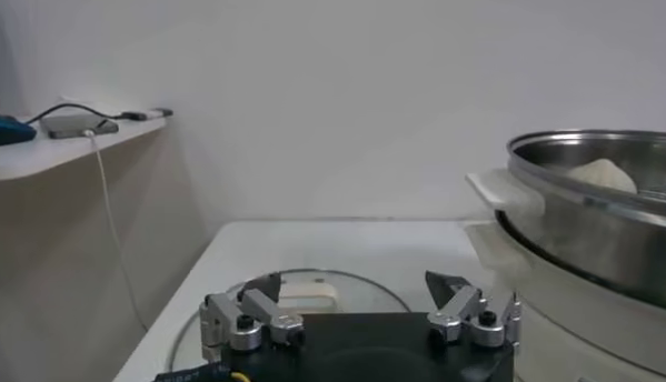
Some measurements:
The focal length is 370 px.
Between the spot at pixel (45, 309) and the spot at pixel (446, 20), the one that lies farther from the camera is the spot at pixel (45, 309).
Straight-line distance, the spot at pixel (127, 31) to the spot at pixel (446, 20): 558 mm.
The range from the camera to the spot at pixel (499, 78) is 643 mm.
